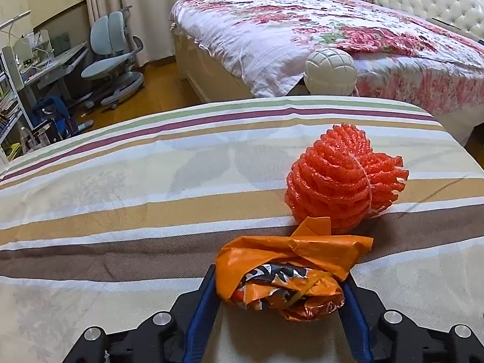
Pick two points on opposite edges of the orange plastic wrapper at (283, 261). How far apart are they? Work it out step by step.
Physical span ≈ 5.1 cm
Opposite edges: (225, 245), (345, 279)
Apparent span = √((345 - 225)² + (279 - 245)²) = 125 px
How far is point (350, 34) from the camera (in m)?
0.454
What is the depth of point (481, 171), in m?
0.193
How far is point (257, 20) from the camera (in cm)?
55.4
